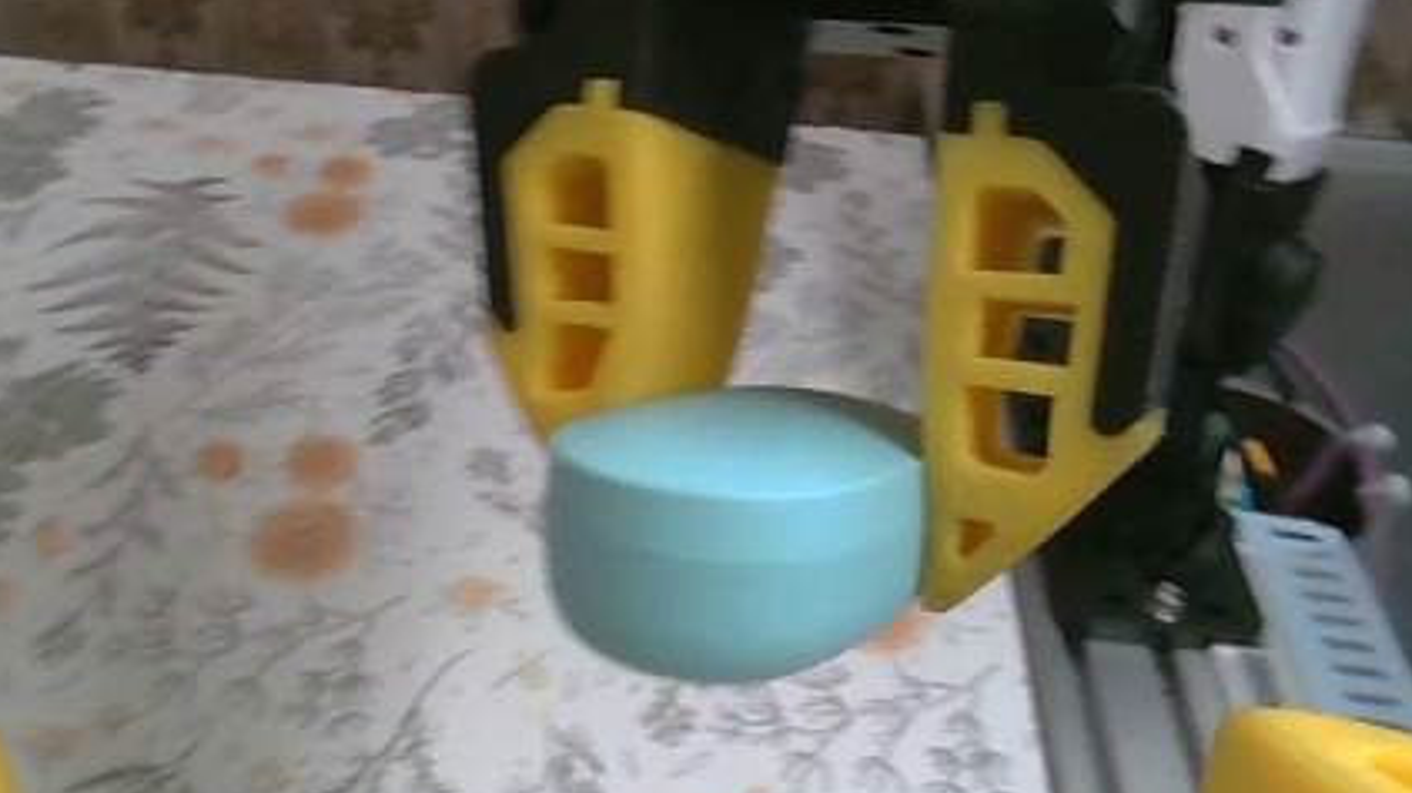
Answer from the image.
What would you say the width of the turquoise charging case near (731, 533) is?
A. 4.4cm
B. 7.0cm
A

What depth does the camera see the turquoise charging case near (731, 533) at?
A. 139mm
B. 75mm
A

